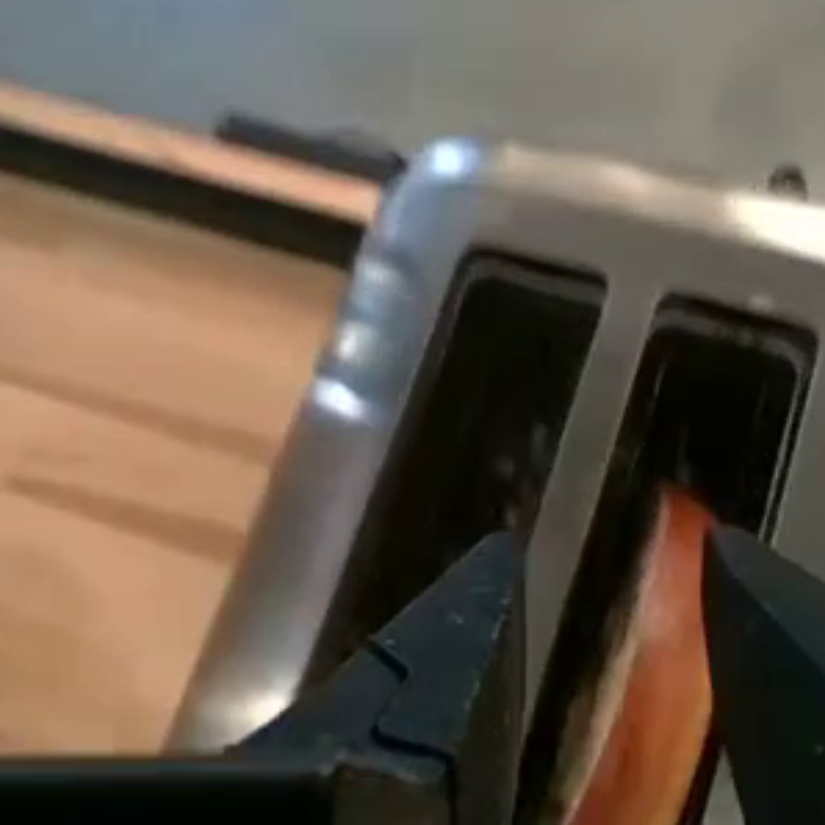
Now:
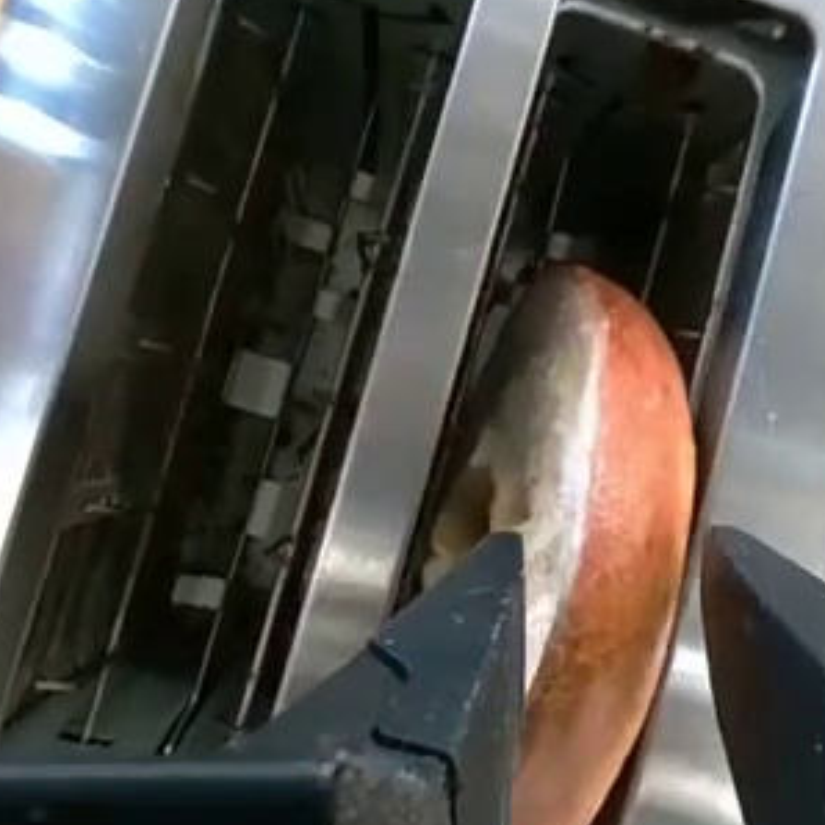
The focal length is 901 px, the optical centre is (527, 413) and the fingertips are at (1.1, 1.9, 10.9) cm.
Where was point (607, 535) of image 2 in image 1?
[652, 642]
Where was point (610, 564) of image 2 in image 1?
[655, 663]
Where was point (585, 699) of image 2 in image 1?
[639, 776]
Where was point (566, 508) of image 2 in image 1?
[642, 635]
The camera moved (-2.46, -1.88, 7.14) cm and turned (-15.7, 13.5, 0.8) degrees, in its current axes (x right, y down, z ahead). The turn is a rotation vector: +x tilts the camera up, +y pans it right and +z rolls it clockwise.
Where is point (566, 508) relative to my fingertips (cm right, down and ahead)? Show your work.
Match in image 1: (642, 635)
Lens distortion: small
Corrected for the turn = (642, 635) rotated by (15.7, -13.5, -0.8) degrees = (428, 382)
Parallax in x = 428 - 566 = -138 px
Pixels from centre = 428 - 527 = -99 px
Depth = (focal length · move right - pixels from centre · move ahead) / parallax = (901 · (-2.46) - (-99) · 7.14) / (-138) = (-2216.46 - (-706.86)) / (-138) = -1509.6 / (-138) = 10.9 cm
Right of the camera = (x - centre x) · depth / focal length = (566 - 527) · 10.9 / 901 = 0.5 cm
Down from the camera = (y - centre y) · depth / focal length = (508 - 413) · 10.9 / 901 = 1.1 cm
Offset = (right, down, depth) - fingertips = (0.5, 1.1, 10.9) - (1.1, 1.9, 10.9) = (-0.6, -0.8, 0.0) cm
Is that point where the fingertips would close? yes
